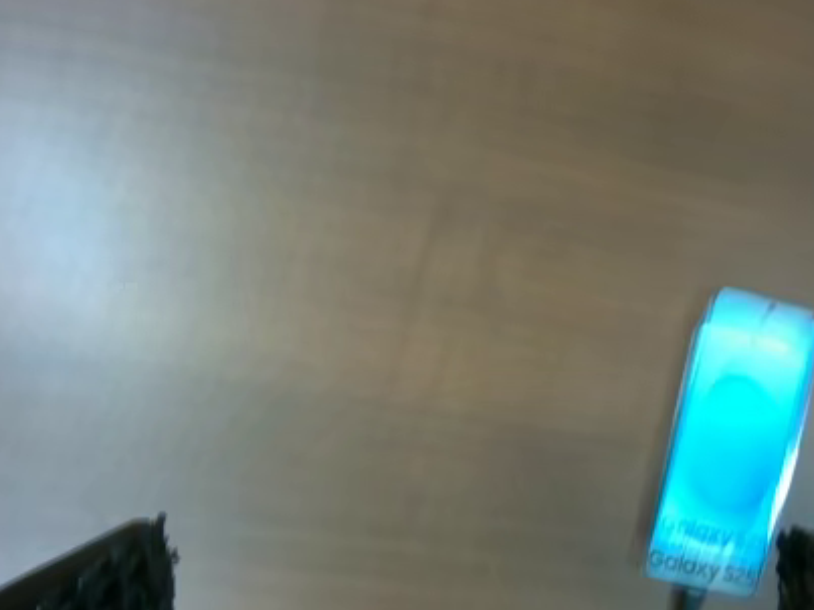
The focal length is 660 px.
- Lateral offset direction of the phone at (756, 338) relative to the TCP: left or right?
- Right
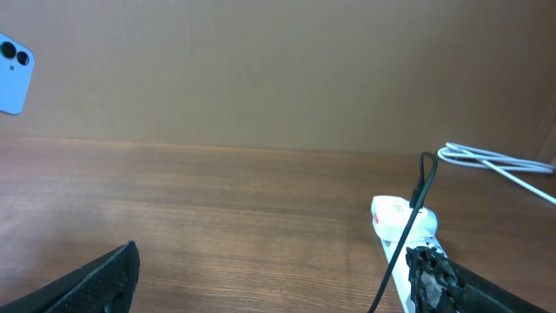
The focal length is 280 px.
- Lateral offset direction of the phone relative to the TCP: left or right?
- Left
